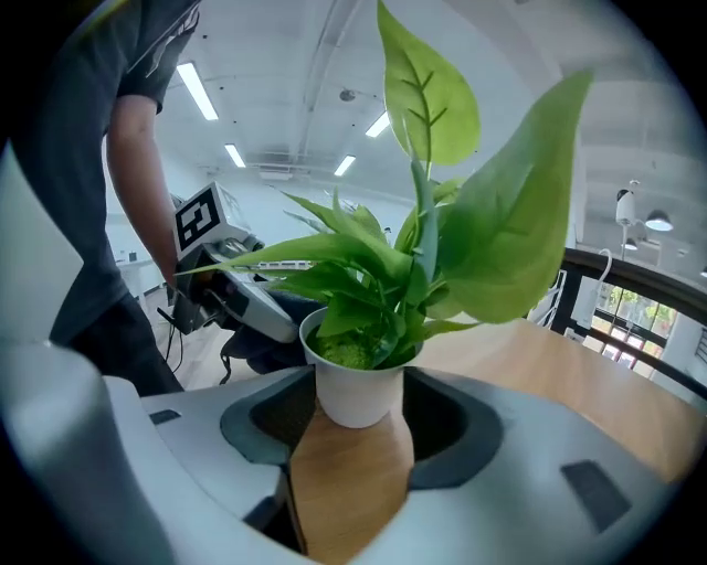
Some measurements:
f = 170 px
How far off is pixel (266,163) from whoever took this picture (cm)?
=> 342.1 cm
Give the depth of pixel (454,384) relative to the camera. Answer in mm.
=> 70 mm
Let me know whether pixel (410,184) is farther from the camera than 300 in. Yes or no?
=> no
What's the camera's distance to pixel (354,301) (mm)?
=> 127 mm
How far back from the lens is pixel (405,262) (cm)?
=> 11.1 cm
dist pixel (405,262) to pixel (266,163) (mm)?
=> 5136 mm
